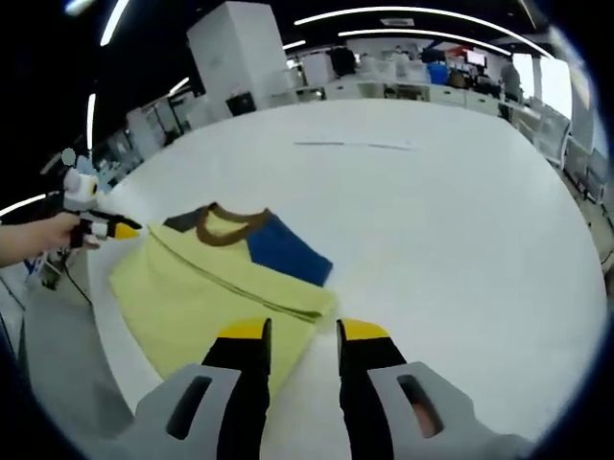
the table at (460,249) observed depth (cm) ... 16.0
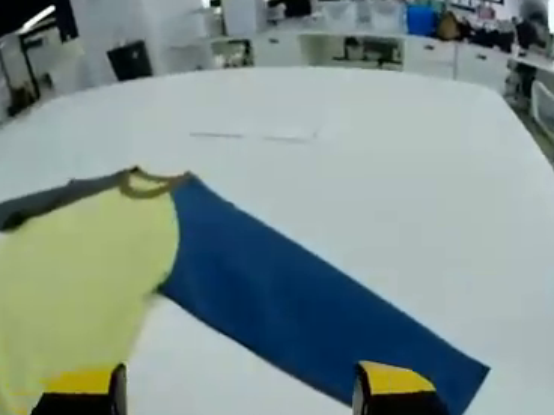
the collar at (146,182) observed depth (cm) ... 48.5
